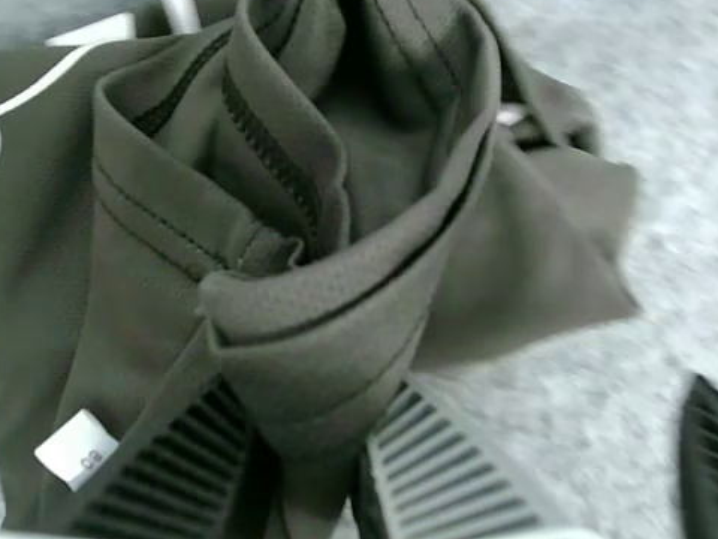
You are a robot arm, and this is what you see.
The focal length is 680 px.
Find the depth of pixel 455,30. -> The distance between the lens and pixel 455,30 is 12.7 cm.
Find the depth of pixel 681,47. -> The distance between the lens and pixel 681,47 is 17.0 cm.
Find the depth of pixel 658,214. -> The distance between the lens and pixel 658,214 is 18.4 cm.
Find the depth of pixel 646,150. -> The distance between the lens and pixel 646,150 is 17.7 cm.
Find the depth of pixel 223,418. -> The distance between the lens and pixel 223,418 is 10.1 cm.
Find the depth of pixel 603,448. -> The distance between the lens and pixel 603,448 is 20.2 cm.
